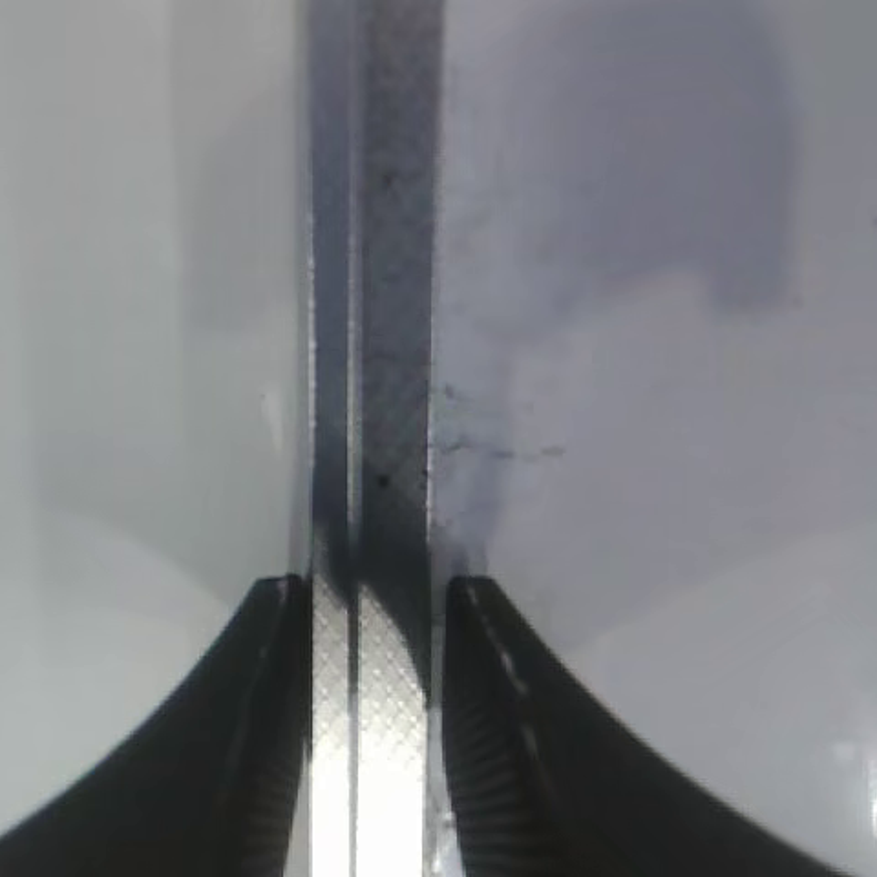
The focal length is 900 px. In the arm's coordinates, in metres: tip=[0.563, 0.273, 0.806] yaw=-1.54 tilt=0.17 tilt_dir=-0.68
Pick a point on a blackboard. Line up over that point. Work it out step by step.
Blackboard: at (651, 459)
Going straight down, the gripper lands at: (372, 634)
Offset right in the picture ≈ 0.038 m
Offset up in the picture ≈ 0.024 m
Picture right, in the arm's axes = (cos(yaw), sin(yaw)) = (cos(-1.54), sin(-1.54)) = (0.031, -1.000)
Picture up, in the arm's axes = (-sin(yaw), cos(yaw)) = (1.000, 0.031)
Move = offset right × picture right + offset up × picture up = 0.038 × (0.031, -1.000) + 0.024 × (1.000, 0.031) = (0.025, -0.037) m
New position = tip + move = (0.563, 0.273) + (0.025, -0.037) = (0.588, 0.236) m
Length of the move = √(0.025² + (-0.037)²) = 0.045 m
Already lined up (within 0.02 m)? 0.045 ≥ 0.02, so no
